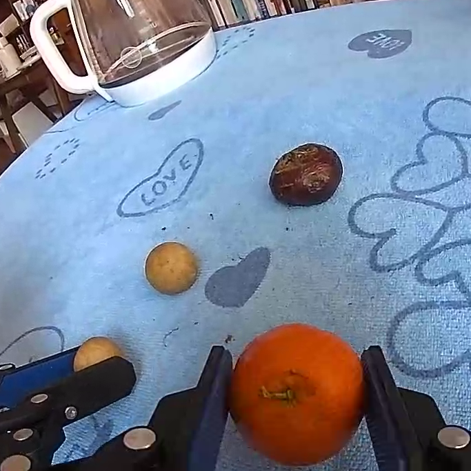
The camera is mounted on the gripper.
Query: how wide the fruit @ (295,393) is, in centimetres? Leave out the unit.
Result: 3.6
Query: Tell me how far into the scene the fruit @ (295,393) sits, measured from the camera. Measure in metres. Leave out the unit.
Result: 0.100
